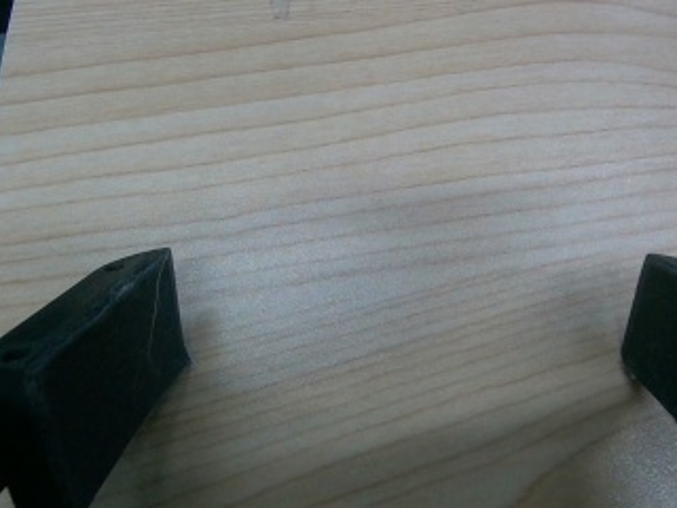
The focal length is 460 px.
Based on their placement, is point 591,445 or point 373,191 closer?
point 591,445

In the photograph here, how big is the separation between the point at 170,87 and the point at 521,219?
10.3 centimetres

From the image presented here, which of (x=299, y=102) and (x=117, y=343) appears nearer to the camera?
(x=117, y=343)

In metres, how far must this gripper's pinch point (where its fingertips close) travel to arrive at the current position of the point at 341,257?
0.02

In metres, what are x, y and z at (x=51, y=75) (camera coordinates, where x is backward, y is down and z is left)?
(-0.137, -0.052, 0.084)

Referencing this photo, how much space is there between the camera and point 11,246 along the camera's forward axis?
0.12 metres

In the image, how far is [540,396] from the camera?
94 mm

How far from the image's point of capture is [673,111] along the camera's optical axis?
12.2cm

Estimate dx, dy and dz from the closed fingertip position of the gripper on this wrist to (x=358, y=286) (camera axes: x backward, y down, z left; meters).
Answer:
(0.007, 0.000, 0.010)

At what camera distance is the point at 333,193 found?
0.381 ft

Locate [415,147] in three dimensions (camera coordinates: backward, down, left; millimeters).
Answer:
(-121, -28, -21)

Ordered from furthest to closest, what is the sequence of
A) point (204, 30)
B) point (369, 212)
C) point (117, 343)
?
point (204, 30) > point (369, 212) > point (117, 343)

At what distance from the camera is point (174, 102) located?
0.429 ft

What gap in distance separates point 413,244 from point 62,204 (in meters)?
0.09

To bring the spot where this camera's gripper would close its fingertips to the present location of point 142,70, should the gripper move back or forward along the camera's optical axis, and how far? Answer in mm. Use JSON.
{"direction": "forward", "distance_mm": 23}

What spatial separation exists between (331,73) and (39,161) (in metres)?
0.08

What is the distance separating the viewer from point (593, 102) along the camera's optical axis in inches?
4.89

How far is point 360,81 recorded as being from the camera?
13.1 centimetres

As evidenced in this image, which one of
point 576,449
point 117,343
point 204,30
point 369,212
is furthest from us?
point 204,30

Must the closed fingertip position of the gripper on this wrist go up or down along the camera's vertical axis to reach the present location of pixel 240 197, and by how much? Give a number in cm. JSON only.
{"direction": "up", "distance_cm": 2.2}

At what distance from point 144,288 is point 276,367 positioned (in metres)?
0.04

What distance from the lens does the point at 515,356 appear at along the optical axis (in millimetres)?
97

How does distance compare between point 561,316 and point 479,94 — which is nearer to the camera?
point 561,316

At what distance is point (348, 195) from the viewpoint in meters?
0.12

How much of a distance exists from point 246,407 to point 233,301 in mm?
24

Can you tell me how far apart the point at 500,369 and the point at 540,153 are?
5.9 cm

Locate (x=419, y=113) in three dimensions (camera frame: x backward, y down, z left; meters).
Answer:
(-0.125, -0.039, -0.022)
